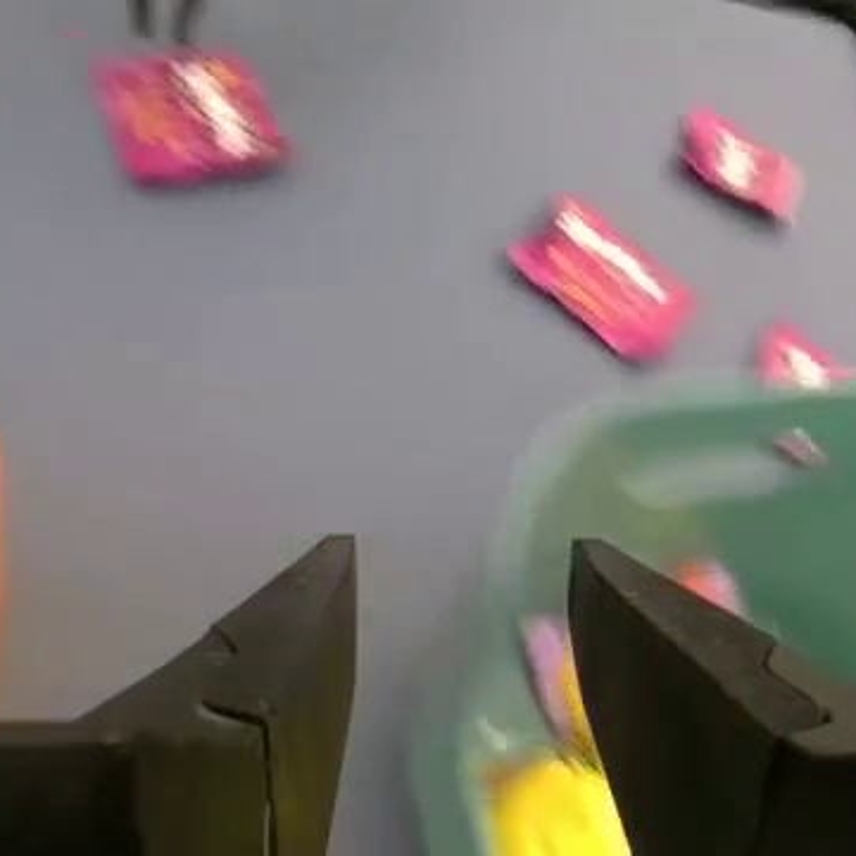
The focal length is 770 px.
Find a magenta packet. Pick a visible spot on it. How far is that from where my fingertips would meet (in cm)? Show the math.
Where the fingertips would meet: at (473, 561), depth ≈ 10.9 cm
Magenta packet: at (184, 105), depth ≈ 33.9 cm
Ahead = object depth − fingertip depth = 33.9 − 10.9 = 23.0 cm
Right of the fingertips ≈ -10.6 cm
Down from the fingertips ≈ -16.2 cm
Total distance = √(ahead² + right² + down²) = √(23.0² + (-10.6)² + (-16.2)²) = 30.1 cm
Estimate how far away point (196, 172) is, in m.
0.323
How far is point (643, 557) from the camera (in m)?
0.234
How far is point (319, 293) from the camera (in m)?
0.312
